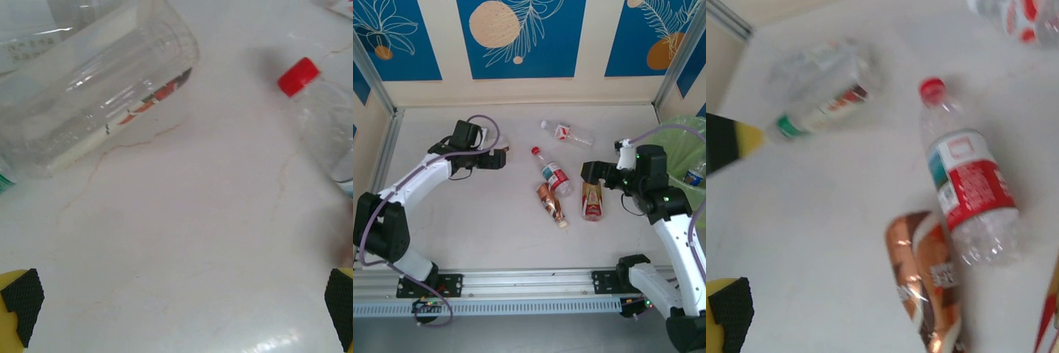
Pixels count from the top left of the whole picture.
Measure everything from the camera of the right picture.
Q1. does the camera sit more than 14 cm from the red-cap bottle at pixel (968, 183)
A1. yes

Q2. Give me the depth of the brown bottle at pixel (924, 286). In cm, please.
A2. 29.8 cm

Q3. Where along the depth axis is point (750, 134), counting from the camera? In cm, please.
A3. 33.5 cm

